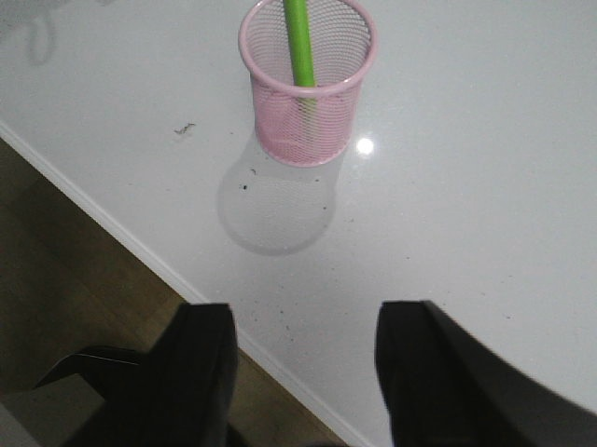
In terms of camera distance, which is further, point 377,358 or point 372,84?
point 372,84

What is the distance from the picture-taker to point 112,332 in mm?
1086

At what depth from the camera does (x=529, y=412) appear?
7.1cm

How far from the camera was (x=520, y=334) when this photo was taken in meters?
0.32

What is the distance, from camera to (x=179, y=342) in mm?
95

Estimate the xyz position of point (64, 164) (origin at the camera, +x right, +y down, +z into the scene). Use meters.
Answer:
(-0.186, -0.039, 0.373)

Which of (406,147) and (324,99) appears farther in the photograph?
(406,147)

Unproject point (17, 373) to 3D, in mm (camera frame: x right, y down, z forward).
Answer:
(-630, 365, 1049)

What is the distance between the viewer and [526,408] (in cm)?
7.2

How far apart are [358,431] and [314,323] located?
2.89 inches

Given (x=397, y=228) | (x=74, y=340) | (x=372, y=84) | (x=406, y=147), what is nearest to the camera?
(x=397, y=228)

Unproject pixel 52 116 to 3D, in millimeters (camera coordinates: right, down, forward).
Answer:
(-205, -81, 391)

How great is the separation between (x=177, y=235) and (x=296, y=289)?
99 mm

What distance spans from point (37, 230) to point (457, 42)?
1.13m

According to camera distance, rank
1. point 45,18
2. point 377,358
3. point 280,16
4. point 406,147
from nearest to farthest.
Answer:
point 377,358, point 280,16, point 406,147, point 45,18

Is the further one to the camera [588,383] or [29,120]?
[29,120]

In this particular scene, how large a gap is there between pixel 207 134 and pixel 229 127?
0.78 inches

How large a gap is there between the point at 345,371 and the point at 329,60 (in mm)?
226

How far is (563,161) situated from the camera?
0.38 meters

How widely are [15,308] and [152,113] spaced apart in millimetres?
952

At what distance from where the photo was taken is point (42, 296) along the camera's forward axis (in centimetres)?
111.9

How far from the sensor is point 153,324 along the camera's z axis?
3.591 ft

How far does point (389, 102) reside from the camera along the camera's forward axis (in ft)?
1.31
